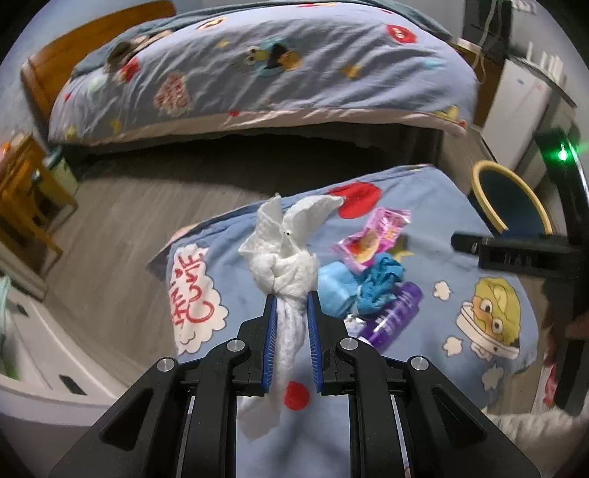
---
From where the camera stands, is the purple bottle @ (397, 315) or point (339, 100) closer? the purple bottle @ (397, 315)
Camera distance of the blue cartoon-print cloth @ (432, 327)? ~9.5 inches
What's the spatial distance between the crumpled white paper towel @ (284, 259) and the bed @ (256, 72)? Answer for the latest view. ~22.2 inches
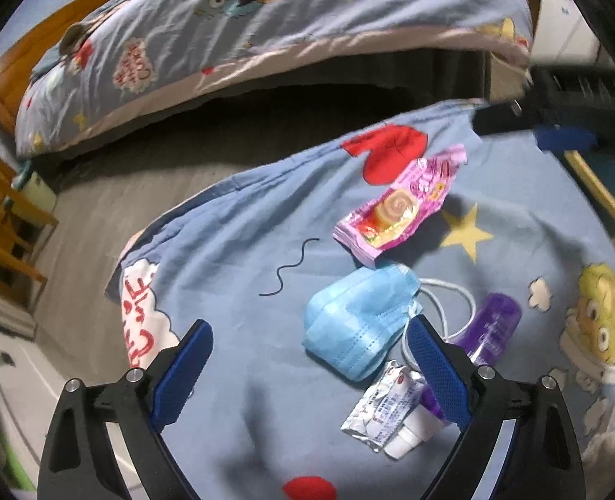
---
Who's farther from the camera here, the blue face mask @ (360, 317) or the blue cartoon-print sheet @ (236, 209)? the blue cartoon-print sheet
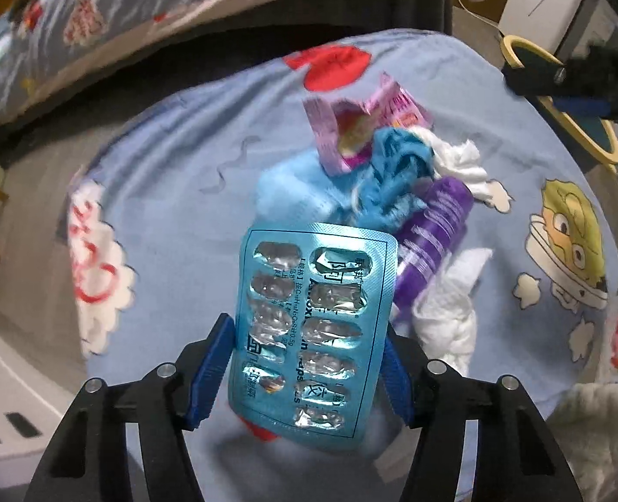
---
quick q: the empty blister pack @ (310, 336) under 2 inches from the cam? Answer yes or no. no
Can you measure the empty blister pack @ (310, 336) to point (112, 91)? ~37.2 inches
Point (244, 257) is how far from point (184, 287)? ~3.1 inches
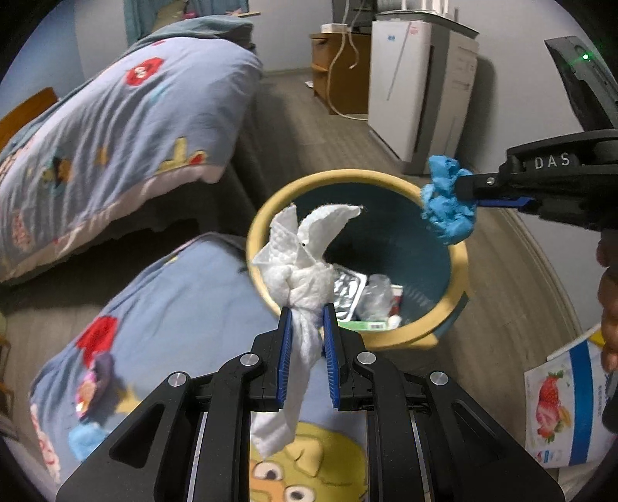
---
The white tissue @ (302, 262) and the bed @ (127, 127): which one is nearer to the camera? the white tissue
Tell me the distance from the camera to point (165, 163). ~9.5 inches
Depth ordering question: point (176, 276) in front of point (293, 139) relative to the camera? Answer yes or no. yes
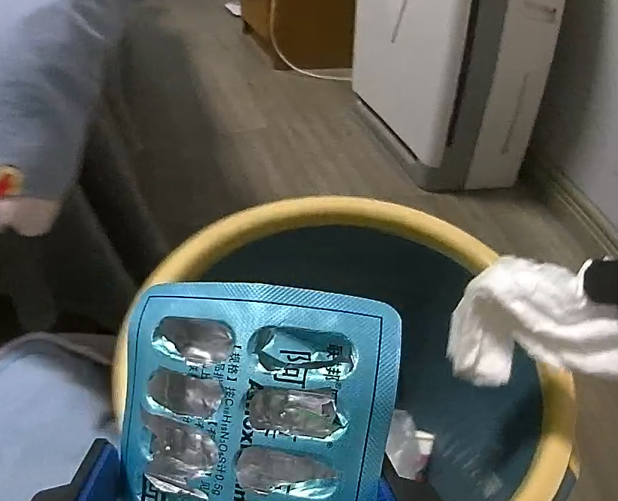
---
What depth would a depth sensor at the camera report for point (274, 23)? ~46.0 inches
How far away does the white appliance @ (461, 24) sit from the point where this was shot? ~25.0 inches
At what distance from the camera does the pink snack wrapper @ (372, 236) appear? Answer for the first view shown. ~11.3 inches
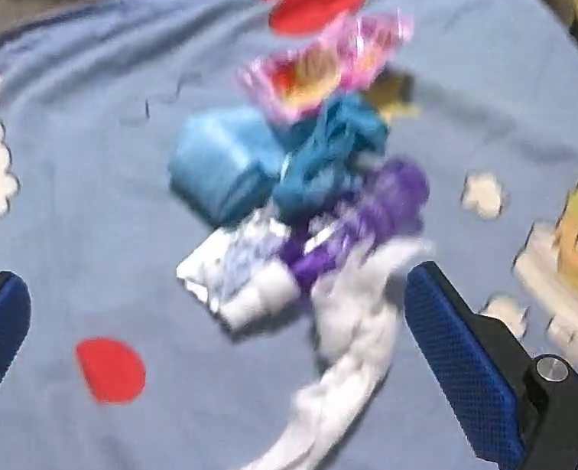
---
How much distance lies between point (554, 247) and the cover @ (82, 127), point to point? ~12.2 inches
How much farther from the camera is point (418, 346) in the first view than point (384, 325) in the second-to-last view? 5.2 inches
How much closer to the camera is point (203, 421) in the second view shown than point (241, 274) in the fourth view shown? 5.1 inches
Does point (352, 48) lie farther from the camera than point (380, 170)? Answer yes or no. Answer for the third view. yes
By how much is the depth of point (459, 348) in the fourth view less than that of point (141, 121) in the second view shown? 6.3 inches
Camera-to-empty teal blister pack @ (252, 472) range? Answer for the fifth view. ~3.6 inches
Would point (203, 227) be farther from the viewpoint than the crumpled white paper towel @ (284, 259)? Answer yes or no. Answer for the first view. yes
